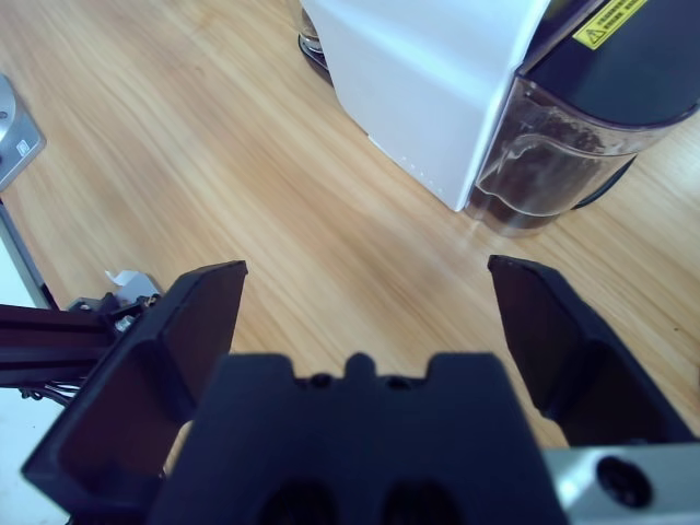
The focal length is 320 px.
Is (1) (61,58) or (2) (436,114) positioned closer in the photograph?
(2) (436,114)

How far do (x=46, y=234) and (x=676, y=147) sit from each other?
0.684 m

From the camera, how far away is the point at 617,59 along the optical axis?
14.2 centimetres

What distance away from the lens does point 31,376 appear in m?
0.234

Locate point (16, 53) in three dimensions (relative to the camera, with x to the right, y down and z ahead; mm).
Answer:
(-532, -350, 467)

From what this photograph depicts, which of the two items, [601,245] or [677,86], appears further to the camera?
[601,245]

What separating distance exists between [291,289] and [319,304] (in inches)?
1.33

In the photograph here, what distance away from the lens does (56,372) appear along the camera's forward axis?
0.252 metres

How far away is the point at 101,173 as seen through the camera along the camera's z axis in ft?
1.280

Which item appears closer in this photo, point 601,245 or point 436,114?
point 436,114

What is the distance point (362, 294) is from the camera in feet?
1.025

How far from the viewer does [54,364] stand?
24.7 centimetres

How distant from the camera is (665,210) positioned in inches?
11.12

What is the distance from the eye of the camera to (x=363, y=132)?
0.344 m

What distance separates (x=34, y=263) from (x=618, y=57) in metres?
0.569

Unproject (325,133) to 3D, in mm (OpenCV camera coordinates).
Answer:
(-36, -156, 351)
